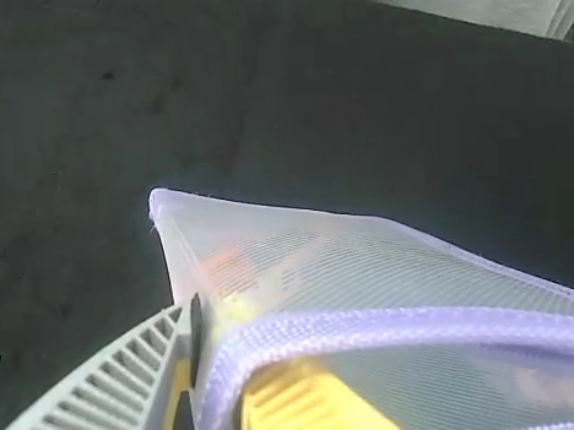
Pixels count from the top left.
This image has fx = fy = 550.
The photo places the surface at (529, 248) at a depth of 33.1 cm.
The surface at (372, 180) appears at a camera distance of 34.1 cm.
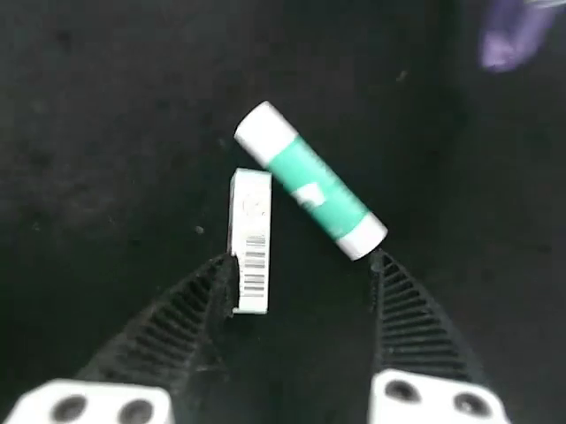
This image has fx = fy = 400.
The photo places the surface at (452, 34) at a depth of 22.2 cm.
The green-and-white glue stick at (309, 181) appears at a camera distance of 17.5 cm.
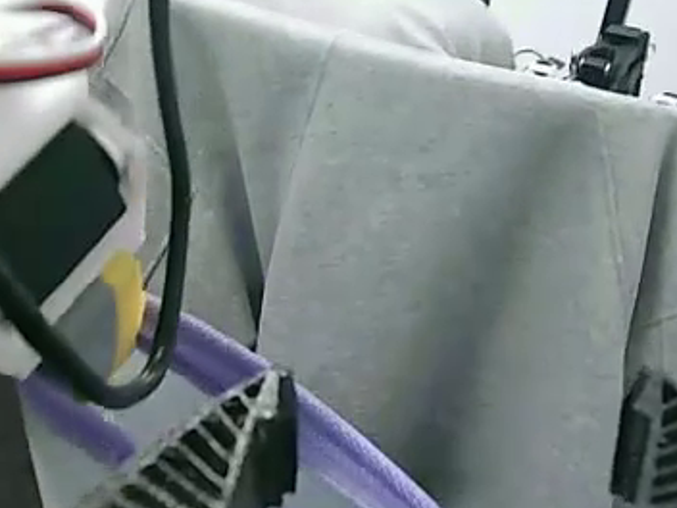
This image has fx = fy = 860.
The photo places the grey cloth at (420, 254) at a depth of 63.2 cm.
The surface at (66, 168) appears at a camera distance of 17.3 cm.
